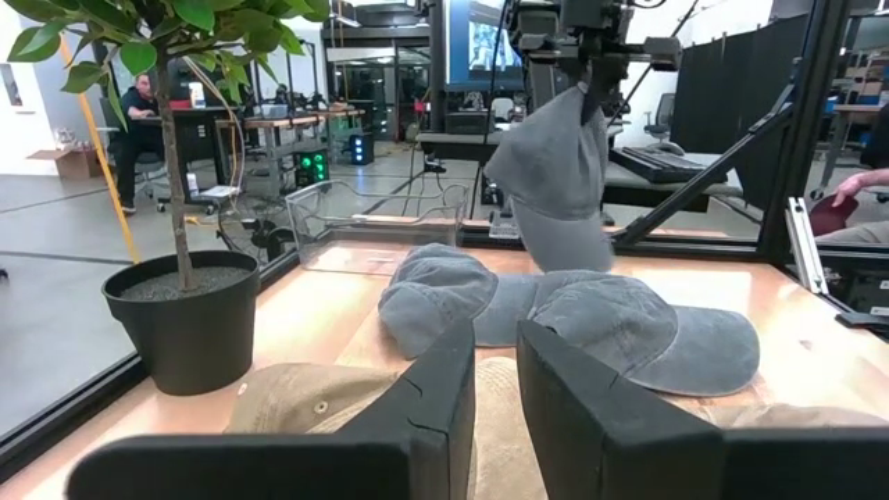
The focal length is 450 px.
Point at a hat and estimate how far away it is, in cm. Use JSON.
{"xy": [547, 161], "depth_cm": 49.1}
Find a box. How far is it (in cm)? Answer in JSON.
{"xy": [78, 167], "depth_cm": 411.8}
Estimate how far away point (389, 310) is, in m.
0.452
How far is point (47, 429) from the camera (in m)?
0.326
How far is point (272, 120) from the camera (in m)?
3.375
